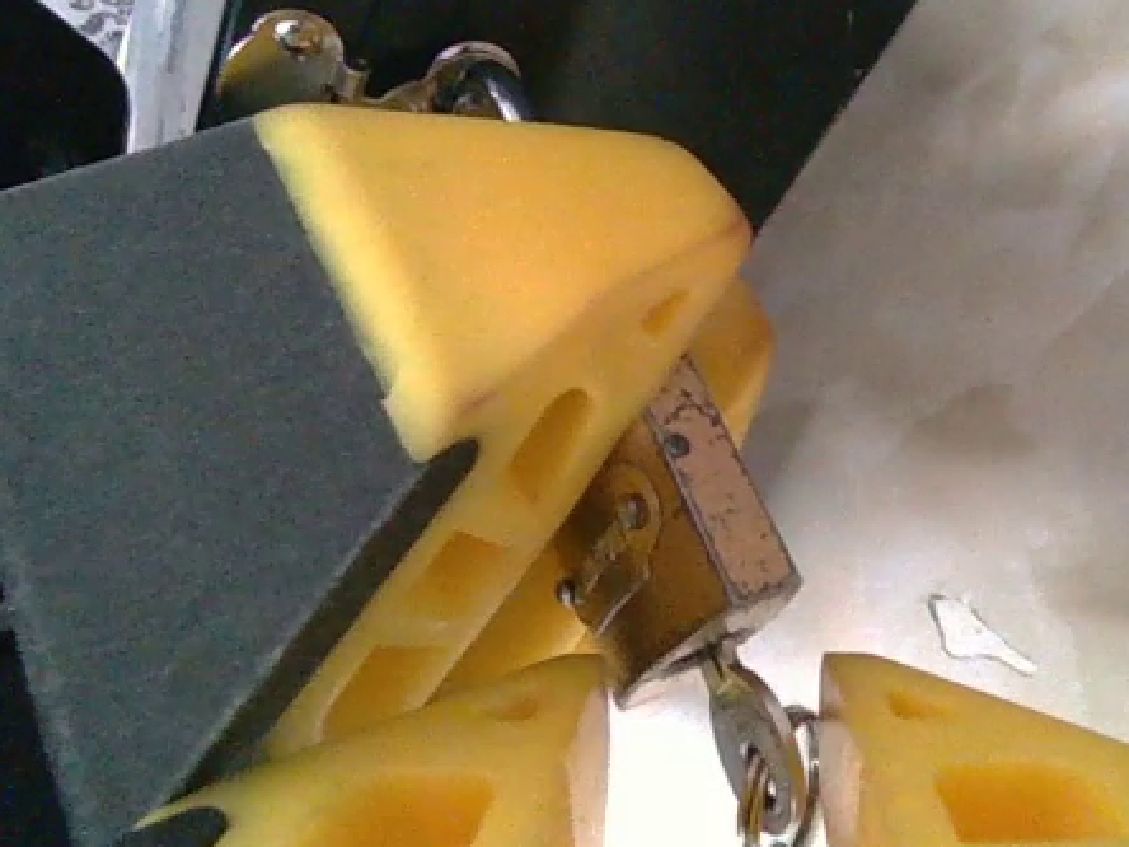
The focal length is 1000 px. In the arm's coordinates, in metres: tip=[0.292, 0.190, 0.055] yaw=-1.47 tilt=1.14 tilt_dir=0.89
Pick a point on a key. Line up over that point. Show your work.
Key: pixel (746, 723)
Spot straight below the gripper: (714, 704)
Error right in the picture ≈ -0.006 m, after correcting for the viewing angle (in raw pixels, the point is right of the landing spot)
Error up in the picture ≈ -0.003 m
Picture right, in the arm's axes = (cos(yaw), sin(yaw)) = (cos(-1.47), sin(-1.47)) = (0.101, -0.995)
Picture up, in the arm's axes = (-sin(yaw), cos(yaw)) = (0.995, 0.101)
Move = error right * picture right + error up * picture up = -0.006 * (0.101, -0.995) + (-0.003) * (0.995, 0.101) = (-0.004, 0.006) m
Target = tip + move = (0.292, 0.190) + (-0.004, 0.006) = (0.288, 0.196) m
Length of the move = sqrt((-0.004)^2 + 0.006^2) = 0.007 m
Lined up already (within 0.02 m)? 0.007 < 0.02, so yes
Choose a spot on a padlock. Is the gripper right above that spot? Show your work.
Padlock: pixel (703, 532)
Spot straight below the gripper: (714, 704)
Error right in the picture ≈ 0.002 m
Error up in the picture ≈ 0.016 m
Picture right, in the arm's axes = (cos(yaw), sin(yaw)) = (cos(-1.47), sin(-1.47)) = (0.101, -0.995)
Picture up, in the arm's axes = (-sin(yaw), cos(yaw)) = (0.995, 0.101)
Move = error right * picture right + error up * picture up = 0.002 * (0.101, -0.995) + 0.016 * (0.995, 0.101) = (0.016, 0.000) m
Target = tip + move = (0.292, 0.190) + (0.016, 0.000) = (0.308, 0.190) m
Length of the move = sqrt(0.016^2 + 0.000^2) = 0.016 m
Lined up (within 0.02 m)? 0.016 < 0.02, so yes
